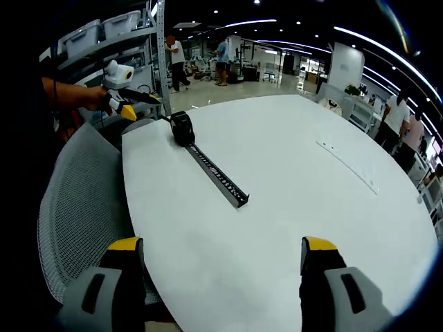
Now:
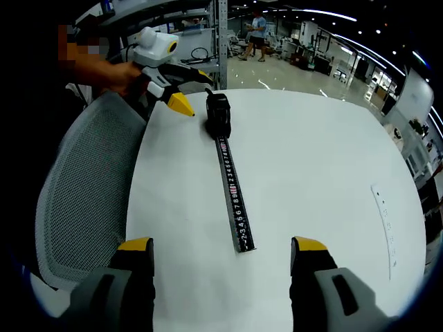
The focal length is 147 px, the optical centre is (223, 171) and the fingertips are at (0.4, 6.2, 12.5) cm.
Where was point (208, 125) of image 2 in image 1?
[176, 136]
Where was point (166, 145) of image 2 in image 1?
[146, 159]
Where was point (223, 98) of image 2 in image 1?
[183, 113]
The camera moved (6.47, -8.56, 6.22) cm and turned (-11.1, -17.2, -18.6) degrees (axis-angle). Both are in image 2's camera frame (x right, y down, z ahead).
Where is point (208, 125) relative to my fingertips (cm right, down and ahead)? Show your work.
In image 1: (176, 136)
Lens distortion: too large to triangulate
Depth by eye ≈ 31.5 cm
Right of the camera ≈ -3.3 cm
Down from the camera ≈ -10.2 cm
Offset = (right, down, depth) - fingertips = (-3.3, -10.2, 31.5) - (0.4, 6.2, 12.5) = (-3.7, -16.4, 19.0) cm
If I closed now, would that point be between the fingertips? no
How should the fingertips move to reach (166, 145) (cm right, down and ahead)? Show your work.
In image 1: (146, 159)
Lens distortion: too large to triangulate
Depth by eye ≈ 31.3 cm
Right of the camera ≈ -13.0 cm
Down from the camera ≈ -5.9 cm
Offset = (right, down, depth) - fingertips = (-13.0, -5.9, 31.3) - (0.4, 6.2, 12.5) = (-13.4, -12.1, 18.8) cm
If I closed now, would that point be between the fingertips? no
